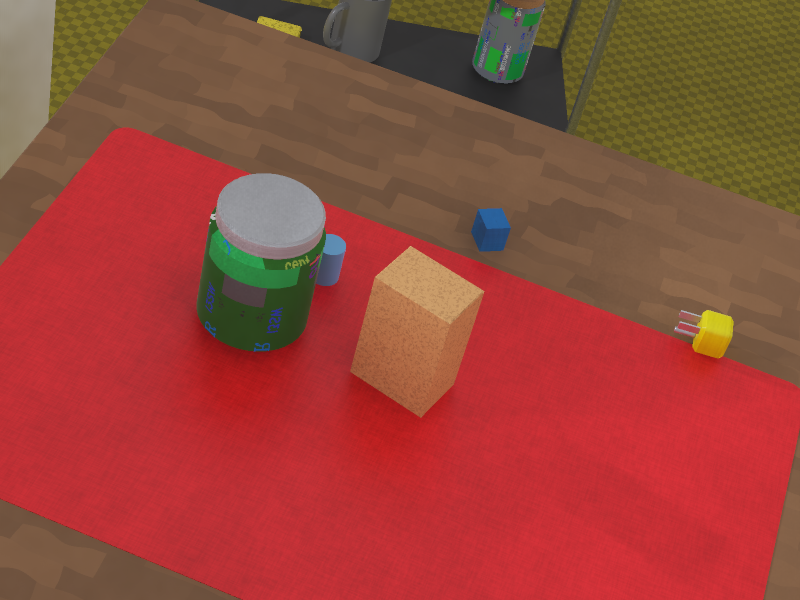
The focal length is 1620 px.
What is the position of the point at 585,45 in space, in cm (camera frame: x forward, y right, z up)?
(291.5, 33.4, 45.8)

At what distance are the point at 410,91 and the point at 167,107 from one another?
0.707 feet

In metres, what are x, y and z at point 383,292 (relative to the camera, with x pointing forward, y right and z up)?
(1.087, -0.011, 0.005)

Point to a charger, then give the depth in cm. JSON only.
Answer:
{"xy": [707, 332], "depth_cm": 121.8}

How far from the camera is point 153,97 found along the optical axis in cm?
132.4

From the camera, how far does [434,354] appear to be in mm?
1090

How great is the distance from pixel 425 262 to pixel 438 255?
15.4 centimetres

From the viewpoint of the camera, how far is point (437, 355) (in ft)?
3.572

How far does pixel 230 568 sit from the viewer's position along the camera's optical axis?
1011 millimetres

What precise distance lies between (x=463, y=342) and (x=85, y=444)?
265mm

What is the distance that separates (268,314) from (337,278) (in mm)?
109

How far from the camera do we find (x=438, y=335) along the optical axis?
107.8 centimetres

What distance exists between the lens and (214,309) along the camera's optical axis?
3.687ft

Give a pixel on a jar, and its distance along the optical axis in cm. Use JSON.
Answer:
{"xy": [261, 262], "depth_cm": 108.1}

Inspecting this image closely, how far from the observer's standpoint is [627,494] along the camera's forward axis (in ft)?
3.676

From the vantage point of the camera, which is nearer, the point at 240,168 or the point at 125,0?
the point at 240,168

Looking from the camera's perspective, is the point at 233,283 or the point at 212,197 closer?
the point at 233,283

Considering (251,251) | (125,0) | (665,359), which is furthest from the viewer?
(125,0)

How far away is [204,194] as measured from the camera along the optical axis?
1.252m
